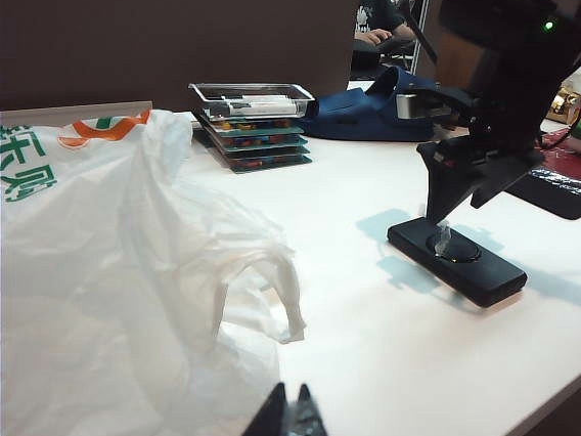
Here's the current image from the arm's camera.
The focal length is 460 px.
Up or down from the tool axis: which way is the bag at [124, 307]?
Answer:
Down.
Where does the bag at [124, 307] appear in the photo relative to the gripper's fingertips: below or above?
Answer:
Above.
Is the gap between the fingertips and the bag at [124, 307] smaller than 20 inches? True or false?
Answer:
True.
